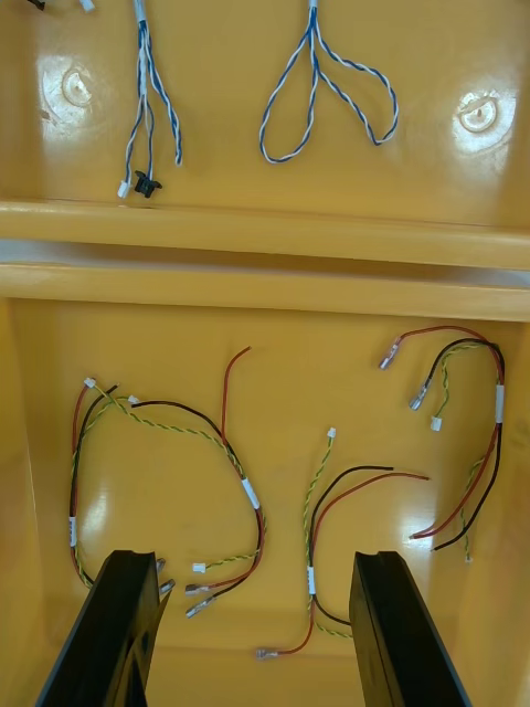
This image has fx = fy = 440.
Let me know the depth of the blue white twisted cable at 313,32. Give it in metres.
0.213
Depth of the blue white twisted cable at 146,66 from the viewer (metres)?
0.216
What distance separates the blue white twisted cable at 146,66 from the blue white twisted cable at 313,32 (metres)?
0.085
